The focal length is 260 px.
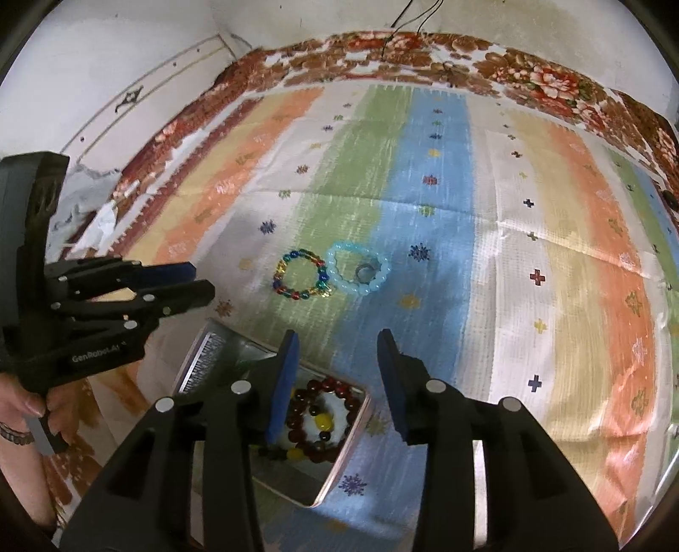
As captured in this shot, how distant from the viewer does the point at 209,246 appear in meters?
0.323

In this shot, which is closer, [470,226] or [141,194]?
[470,226]

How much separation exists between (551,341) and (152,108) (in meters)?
1.242

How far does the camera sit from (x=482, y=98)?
44.0 centimetres

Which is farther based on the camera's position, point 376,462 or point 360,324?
point 360,324

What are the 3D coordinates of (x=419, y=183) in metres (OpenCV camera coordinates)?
(0.106, -0.120, 0.317)

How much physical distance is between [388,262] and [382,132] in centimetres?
26.0

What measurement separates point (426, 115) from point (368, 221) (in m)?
0.296

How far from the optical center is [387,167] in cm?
34.4

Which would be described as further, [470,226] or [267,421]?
[470,226]

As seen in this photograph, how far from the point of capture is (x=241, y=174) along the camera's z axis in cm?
39.9

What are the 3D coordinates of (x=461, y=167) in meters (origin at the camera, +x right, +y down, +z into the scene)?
(0.173, -0.152, 0.321)

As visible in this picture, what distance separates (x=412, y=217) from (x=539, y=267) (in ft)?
0.539

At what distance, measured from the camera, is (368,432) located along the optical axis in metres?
0.187

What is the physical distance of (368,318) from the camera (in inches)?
9.62

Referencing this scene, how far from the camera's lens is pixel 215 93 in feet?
2.309

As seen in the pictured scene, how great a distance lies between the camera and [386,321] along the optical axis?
0.239 m

